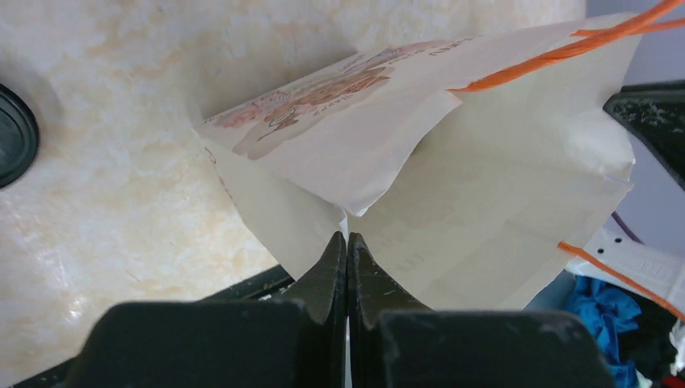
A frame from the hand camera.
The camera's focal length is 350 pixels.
<question>In this image, is the black lid at (18,120) less than 10 centimetres from the tips of the fingers? (yes/no)</question>
<answer>no</answer>
